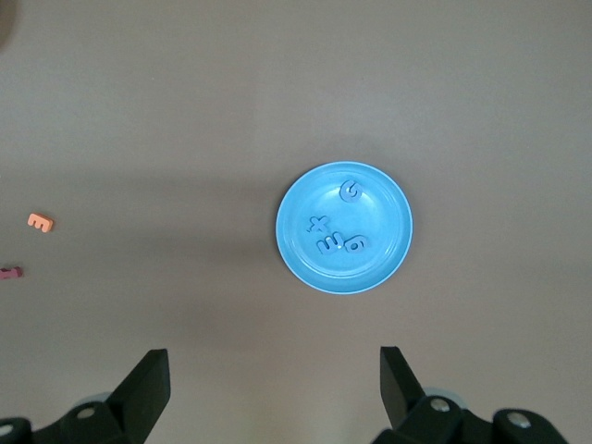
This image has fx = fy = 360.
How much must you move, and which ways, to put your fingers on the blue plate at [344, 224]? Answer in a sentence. From the current fingertip position, the blue plate is reached by moving 8.4 centimetres right, 1.5 centimetres up and 38.0 centimetres forward.
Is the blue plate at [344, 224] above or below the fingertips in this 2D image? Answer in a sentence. The blue plate at [344, 224] appears above the fingertips in the 2D image.
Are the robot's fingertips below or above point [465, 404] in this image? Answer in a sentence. The robot's fingertips appear above point [465, 404] in the image.
